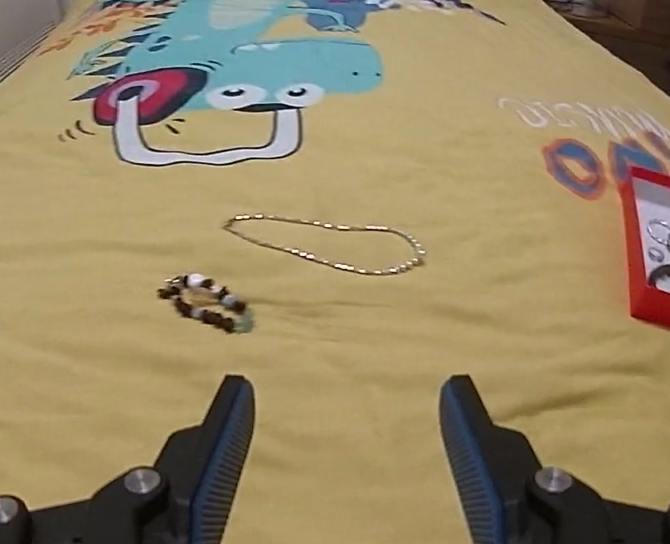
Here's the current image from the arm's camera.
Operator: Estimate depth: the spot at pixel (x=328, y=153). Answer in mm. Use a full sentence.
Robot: From where the picture was taken, the spot at pixel (x=328, y=153) is about 536 mm away.
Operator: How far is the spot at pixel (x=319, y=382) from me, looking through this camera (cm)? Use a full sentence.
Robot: The camera is separated from the spot at pixel (x=319, y=382) by 34.4 cm.
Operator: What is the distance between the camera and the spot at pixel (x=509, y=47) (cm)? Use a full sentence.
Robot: The spot at pixel (x=509, y=47) appears at a camera distance of 85.7 cm.
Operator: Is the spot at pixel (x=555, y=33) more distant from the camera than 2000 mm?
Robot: No
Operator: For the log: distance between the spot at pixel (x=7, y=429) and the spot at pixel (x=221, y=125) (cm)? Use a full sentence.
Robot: Going straight from the spot at pixel (x=7, y=429) to the spot at pixel (x=221, y=125) covers 43.1 cm.
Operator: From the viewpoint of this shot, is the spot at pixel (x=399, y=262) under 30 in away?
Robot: Yes
